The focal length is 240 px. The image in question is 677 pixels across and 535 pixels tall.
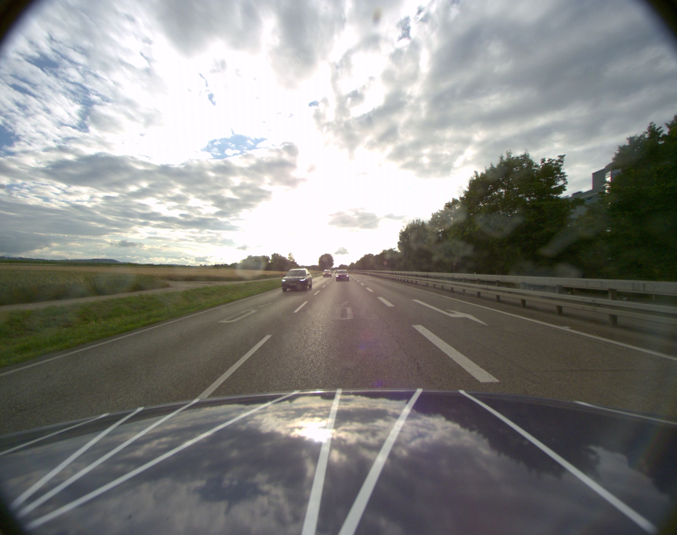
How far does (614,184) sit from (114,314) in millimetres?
27572

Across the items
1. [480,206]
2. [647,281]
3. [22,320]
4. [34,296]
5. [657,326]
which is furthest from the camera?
[480,206]

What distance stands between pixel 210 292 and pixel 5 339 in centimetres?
1098

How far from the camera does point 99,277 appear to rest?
56.0ft

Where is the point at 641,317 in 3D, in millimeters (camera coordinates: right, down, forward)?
(5747, 897, 4532)

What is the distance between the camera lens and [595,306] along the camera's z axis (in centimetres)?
539

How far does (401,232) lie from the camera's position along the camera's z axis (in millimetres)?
57594

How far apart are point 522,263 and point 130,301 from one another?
31.0 metres

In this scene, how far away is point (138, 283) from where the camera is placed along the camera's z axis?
16730 mm

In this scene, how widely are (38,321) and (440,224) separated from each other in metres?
41.8

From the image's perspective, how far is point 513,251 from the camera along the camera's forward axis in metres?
23.0

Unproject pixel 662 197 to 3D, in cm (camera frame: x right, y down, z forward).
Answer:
(1631, -366, 1202)

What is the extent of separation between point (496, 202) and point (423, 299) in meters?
20.2

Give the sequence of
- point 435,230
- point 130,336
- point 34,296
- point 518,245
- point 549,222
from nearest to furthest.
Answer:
point 130,336
point 34,296
point 549,222
point 518,245
point 435,230

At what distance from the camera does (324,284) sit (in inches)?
1022

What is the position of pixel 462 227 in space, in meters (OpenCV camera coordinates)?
(15.60, -5.45, 30.15)

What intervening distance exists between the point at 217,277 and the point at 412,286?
25.7 meters

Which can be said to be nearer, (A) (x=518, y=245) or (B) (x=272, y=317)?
(B) (x=272, y=317)

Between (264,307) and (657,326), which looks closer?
(657,326)

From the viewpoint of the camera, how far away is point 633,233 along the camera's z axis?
13747 millimetres

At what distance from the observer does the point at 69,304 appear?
1116 cm

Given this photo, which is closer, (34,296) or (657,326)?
(657,326)

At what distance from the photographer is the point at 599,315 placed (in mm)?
5287
